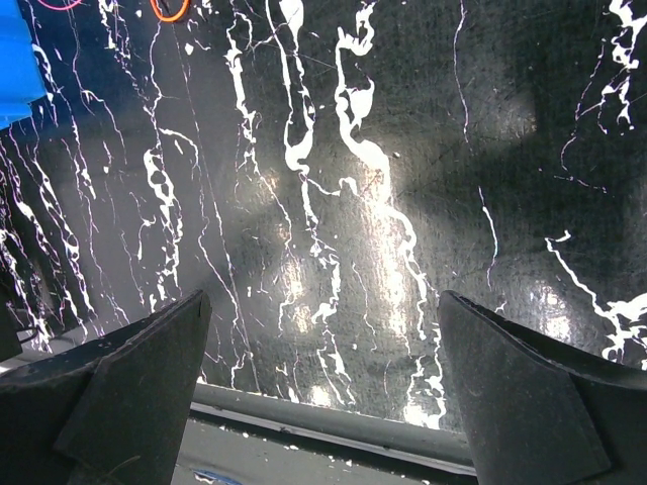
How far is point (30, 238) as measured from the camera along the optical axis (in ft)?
1.384

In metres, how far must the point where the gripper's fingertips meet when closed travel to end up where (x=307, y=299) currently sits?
0.116

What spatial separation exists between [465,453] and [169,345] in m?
0.216

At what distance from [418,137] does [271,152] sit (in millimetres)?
91

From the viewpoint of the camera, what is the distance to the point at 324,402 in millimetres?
285

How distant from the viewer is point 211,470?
1.245ft

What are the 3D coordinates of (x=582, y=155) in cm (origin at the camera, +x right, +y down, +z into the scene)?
(11.0, -3.9, 16.8)

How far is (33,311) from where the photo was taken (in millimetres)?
472

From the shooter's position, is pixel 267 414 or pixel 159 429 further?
pixel 267 414

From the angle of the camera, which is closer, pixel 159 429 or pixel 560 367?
pixel 560 367

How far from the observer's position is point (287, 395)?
30.1 cm

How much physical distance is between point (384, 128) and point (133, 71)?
0.193 metres

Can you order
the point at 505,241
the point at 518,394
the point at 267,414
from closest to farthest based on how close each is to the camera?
1. the point at 518,394
2. the point at 505,241
3. the point at 267,414

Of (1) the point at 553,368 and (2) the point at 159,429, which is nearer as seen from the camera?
(1) the point at 553,368

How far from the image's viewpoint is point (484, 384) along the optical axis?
105 mm

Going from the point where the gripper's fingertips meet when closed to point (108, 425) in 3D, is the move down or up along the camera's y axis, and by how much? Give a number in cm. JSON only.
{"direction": "down", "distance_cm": 1.7}

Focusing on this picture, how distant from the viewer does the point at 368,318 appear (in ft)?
0.806

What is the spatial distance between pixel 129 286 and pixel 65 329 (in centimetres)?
16.0

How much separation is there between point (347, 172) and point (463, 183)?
6.4 cm

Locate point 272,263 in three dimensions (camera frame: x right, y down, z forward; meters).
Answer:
(-0.037, 0.011, 0.269)

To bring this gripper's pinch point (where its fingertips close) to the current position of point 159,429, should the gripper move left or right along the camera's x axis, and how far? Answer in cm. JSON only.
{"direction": "left", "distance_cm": 4.3}

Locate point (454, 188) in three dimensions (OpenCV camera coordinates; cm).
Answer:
(6.4, -2.9, 19.8)

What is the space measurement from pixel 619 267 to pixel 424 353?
0.109 metres

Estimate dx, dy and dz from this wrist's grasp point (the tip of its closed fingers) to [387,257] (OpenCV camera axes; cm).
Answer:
(3.6, -1.3, 7.8)

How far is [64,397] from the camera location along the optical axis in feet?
0.218

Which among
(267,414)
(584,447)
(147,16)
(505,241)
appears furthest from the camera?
(267,414)

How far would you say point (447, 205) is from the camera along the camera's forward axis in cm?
20.2
